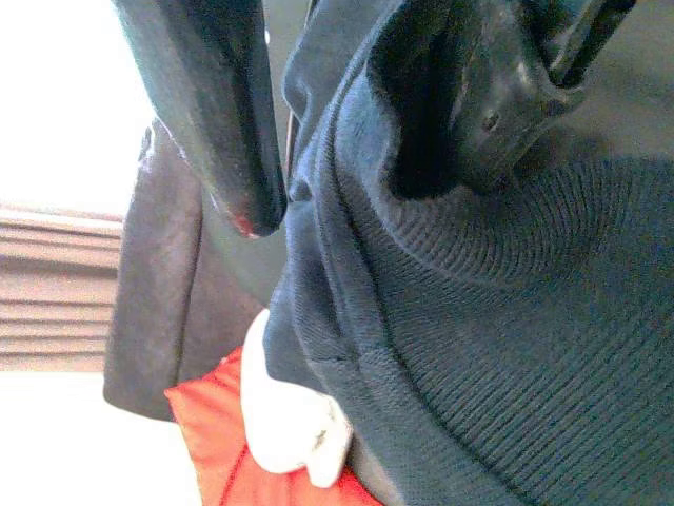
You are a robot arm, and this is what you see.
Looking through the camera, the garment @ column 504, row 348 is about 2.6 inches away.
The camera sees point column 152, row 254 at a depth of 33.4 inches.
The vector from point column 557, row 435 to the garment @ column 504, row 348 has a length of 0.6 inches.
The estimated distance from point column 152, row 254 to point column 494, row 183 is 34.6 inches.
Looking through the camera, point column 428, row 200 is about 2.4 inches away.
Point column 362, row 430 appears at a camera distance of 3.2 inches.
